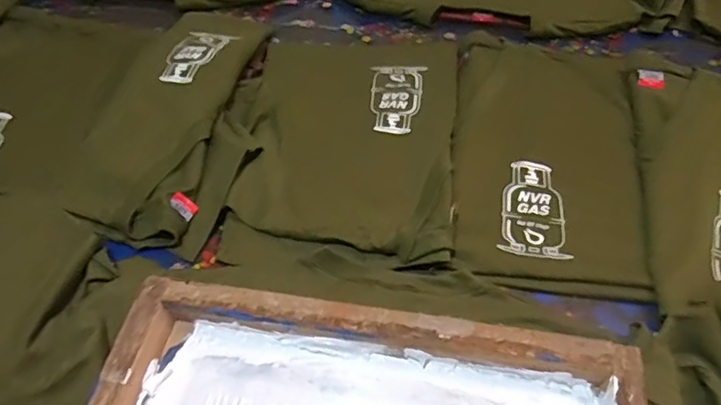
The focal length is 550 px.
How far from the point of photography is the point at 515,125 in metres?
0.654

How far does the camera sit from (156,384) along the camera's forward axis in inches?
19.18

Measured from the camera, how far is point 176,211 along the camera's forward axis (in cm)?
59.0

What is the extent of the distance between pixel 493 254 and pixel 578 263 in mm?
84

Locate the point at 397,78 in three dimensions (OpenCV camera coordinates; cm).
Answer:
(4.8, -16.2, 72.4)

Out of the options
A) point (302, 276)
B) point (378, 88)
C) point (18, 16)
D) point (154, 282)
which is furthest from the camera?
point (18, 16)

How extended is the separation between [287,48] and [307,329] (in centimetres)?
43.9

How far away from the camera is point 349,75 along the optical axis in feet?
2.389

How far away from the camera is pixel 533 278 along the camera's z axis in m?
0.553

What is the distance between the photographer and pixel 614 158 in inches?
24.34

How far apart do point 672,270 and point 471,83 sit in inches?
12.37

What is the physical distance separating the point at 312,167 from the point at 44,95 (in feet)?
1.199

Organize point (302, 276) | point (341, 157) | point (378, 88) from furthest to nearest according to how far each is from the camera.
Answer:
point (378, 88)
point (341, 157)
point (302, 276)

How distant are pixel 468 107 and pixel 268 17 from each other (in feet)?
1.179

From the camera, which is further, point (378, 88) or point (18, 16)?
point (18, 16)

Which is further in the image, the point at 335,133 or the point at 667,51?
the point at 667,51

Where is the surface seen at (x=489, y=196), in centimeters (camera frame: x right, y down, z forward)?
(14.1, -0.7, 60.2)

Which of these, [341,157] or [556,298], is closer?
[556,298]

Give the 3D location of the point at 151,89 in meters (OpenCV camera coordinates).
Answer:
(-0.263, -0.142, 0.694)

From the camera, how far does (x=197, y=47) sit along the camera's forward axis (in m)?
0.713

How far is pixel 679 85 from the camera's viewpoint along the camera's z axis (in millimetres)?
660

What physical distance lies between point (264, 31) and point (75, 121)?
0.290 m

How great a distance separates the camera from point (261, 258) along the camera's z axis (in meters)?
0.572
